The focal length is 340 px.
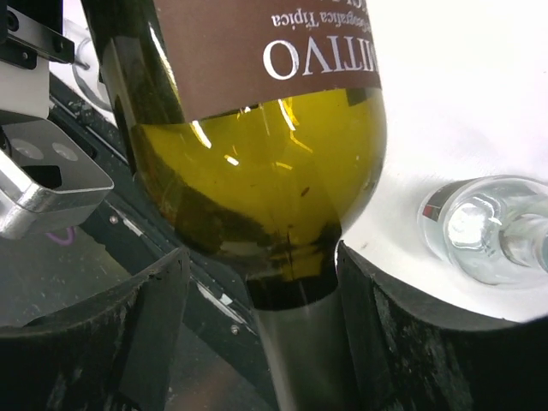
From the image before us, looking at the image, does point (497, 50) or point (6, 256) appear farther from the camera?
point (6, 256)

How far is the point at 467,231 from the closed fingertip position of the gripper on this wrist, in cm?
18.3

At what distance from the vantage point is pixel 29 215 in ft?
0.338

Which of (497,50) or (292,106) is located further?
(497,50)

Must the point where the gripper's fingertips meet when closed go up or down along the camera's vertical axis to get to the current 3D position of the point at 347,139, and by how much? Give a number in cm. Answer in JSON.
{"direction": "up", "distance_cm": 3.7}

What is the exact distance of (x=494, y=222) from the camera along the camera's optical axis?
237 mm

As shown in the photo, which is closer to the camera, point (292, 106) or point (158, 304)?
point (292, 106)

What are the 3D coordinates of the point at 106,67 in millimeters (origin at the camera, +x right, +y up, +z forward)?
(-43, 35, 84)

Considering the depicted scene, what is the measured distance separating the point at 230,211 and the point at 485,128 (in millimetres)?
387

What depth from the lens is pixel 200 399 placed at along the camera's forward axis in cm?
47.4

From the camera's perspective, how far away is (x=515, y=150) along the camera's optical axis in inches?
14.41

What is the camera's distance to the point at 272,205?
8.6 centimetres

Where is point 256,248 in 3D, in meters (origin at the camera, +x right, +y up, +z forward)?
(-0.006, -0.012, 0.095)

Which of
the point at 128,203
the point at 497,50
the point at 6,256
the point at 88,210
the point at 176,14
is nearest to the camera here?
the point at 176,14

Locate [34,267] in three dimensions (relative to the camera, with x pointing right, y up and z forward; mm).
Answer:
(-394, -98, 542)

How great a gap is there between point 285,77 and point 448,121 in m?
0.368

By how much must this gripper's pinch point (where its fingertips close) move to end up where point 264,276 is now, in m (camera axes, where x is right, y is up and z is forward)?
(0.002, -0.002, -0.045)

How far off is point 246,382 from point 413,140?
1.252 ft

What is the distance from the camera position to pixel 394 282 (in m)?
0.098

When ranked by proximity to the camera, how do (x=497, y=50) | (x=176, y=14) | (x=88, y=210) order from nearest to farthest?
(x=176, y=14)
(x=88, y=210)
(x=497, y=50)

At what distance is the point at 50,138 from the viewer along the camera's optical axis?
131mm

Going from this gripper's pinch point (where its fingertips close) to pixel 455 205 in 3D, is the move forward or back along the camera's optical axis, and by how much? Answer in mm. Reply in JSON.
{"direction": "forward", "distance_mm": 119}

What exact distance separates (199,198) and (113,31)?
0.145 feet

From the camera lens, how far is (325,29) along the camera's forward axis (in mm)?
79

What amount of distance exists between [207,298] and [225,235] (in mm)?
401

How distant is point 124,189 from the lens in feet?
1.626

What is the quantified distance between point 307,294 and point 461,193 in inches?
8.60
